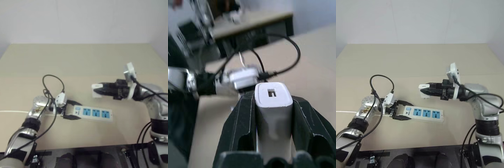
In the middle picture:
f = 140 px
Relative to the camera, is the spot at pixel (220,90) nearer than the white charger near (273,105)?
Nope
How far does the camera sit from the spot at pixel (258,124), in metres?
The spot at pixel (258,124) sits about 0.081 metres away.
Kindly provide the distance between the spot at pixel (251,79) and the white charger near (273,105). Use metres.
I get 0.160 metres.
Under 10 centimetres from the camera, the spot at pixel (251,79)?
Nope
